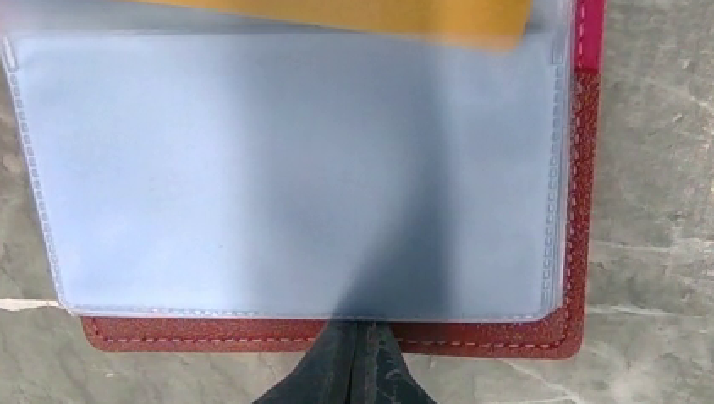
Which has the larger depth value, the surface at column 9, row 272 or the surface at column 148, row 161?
The surface at column 9, row 272
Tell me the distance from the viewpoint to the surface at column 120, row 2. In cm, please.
11.8 centimeters
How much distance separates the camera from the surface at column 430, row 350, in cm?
14.8 centimeters
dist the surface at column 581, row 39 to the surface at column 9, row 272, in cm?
12.7 centimeters
